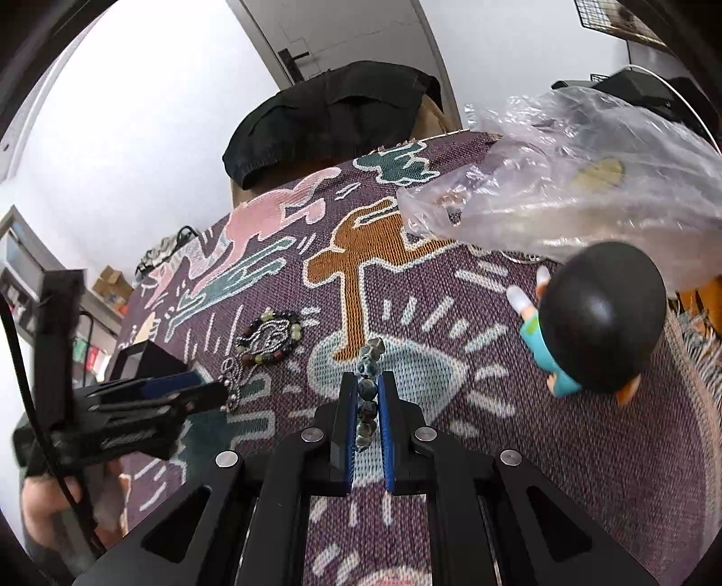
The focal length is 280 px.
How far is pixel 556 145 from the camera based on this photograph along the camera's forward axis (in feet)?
0.496

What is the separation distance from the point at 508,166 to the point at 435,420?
156 millimetres

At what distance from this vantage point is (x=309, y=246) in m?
0.295

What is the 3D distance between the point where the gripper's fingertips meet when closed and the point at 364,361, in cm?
3.6

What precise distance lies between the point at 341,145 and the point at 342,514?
0.565 m

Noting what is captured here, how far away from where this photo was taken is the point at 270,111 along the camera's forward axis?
0.470m

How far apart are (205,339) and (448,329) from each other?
0.256 m

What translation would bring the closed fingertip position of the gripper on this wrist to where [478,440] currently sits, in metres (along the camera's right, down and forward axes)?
(0.060, 0.034, 0.001)

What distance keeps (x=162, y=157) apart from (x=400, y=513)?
1988mm

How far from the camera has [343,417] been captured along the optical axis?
9.4cm

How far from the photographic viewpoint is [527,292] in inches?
6.61

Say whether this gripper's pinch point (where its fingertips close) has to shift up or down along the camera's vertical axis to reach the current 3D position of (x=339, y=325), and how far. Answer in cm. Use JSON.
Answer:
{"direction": "up", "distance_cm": 2.5}

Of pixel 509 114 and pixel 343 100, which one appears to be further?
pixel 343 100

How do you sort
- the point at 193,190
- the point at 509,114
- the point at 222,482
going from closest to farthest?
the point at 222,482 → the point at 509,114 → the point at 193,190

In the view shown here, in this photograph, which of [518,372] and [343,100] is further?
[343,100]

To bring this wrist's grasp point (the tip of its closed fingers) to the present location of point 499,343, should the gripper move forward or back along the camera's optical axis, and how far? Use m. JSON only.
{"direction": "forward", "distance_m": 0.029}

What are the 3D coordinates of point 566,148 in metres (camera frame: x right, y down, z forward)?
(0.157, -0.127, 0.146)

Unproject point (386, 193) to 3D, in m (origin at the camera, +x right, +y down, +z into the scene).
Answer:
(0.025, -0.138, 0.306)

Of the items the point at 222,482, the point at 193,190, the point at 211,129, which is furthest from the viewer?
the point at 193,190

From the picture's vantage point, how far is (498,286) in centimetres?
18.1

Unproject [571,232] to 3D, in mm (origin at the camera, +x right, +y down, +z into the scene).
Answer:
(104, -39, 108)

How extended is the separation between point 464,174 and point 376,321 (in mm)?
152

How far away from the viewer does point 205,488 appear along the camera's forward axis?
50 millimetres

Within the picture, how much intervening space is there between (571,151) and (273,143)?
535mm

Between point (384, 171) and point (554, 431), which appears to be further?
point (384, 171)

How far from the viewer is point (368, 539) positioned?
11.5 centimetres

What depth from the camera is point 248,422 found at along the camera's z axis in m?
0.193
